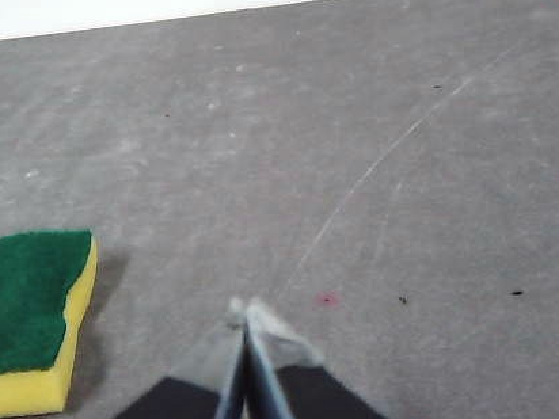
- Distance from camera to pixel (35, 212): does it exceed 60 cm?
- No.
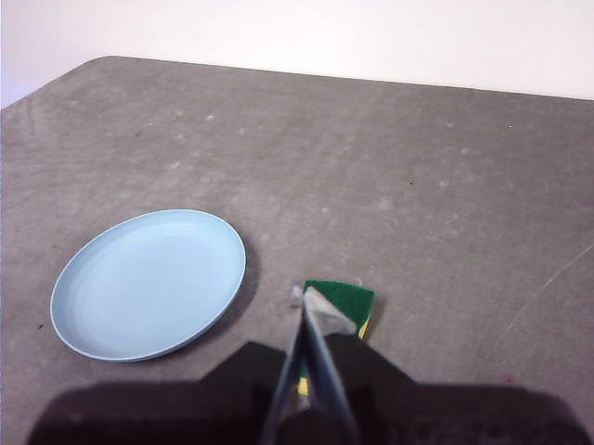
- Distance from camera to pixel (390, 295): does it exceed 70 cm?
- No.
